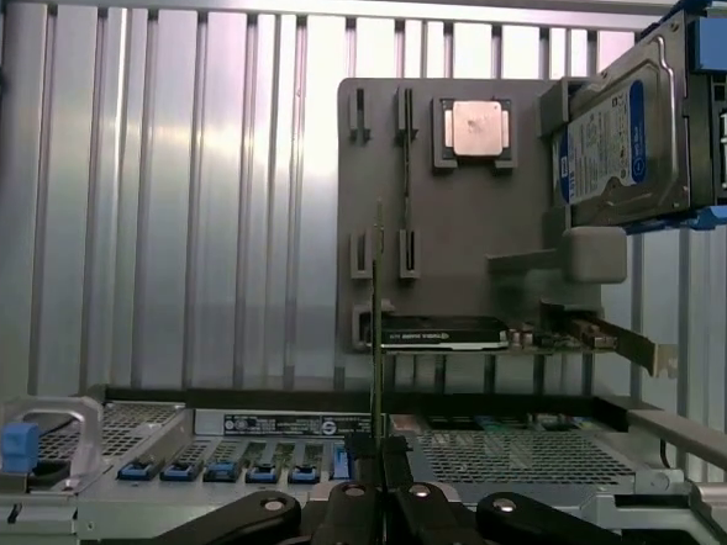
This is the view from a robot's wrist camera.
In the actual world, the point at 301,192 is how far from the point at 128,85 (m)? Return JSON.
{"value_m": 0.163}
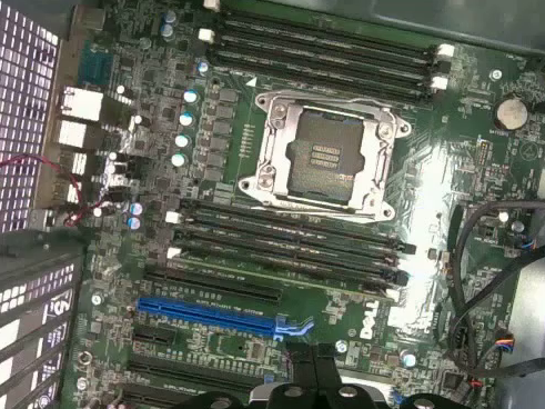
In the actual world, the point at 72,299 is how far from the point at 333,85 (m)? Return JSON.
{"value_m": 0.220}
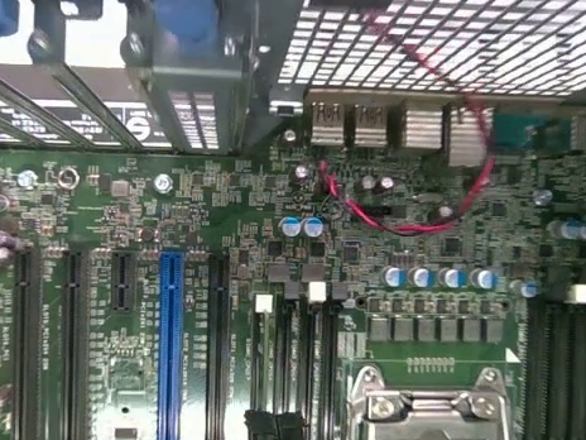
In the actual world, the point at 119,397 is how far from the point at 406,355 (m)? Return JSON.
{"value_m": 0.128}
